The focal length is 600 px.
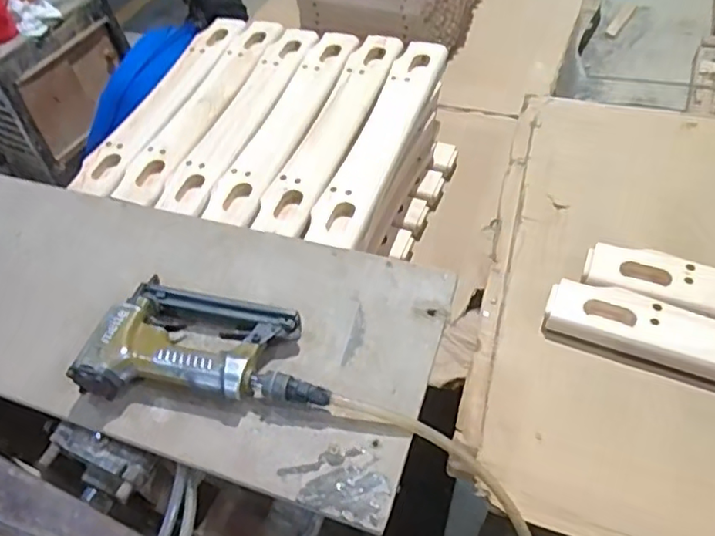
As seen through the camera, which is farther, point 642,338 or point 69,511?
point 642,338

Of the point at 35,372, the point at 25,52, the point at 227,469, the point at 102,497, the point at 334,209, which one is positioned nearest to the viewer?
the point at 227,469

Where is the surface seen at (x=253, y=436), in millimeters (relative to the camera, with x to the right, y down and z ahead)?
(-96, 155, 544)

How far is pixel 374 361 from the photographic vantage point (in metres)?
0.584

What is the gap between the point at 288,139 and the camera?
875 millimetres

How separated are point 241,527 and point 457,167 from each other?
70.8cm

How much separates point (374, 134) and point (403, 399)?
456mm

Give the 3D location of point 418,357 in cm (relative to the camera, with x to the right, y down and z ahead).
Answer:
(5.8, 8.6, 58.3)

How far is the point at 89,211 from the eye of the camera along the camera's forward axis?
0.720m

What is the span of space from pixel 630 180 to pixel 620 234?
110 millimetres

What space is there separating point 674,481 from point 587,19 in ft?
7.977

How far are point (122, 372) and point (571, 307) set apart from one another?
1.685 ft

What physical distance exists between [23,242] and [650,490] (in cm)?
74.1

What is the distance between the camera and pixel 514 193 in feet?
2.967

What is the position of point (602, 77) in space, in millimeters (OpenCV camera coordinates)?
(954, -748, 2438)

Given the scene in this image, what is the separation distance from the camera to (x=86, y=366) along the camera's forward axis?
540 mm

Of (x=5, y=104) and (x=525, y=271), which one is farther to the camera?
(x=5, y=104)

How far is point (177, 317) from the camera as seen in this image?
2.051ft

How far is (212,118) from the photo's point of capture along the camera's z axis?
0.918 m

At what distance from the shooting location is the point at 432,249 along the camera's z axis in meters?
0.968

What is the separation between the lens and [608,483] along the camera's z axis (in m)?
0.614

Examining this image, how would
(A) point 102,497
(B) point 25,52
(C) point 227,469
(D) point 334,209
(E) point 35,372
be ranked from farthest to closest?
(B) point 25,52 > (D) point 334,209 > (E) point 35,372 > (A) point 102,497 > (C) point 227,469

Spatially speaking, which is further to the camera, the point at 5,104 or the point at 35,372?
the point at 5,104
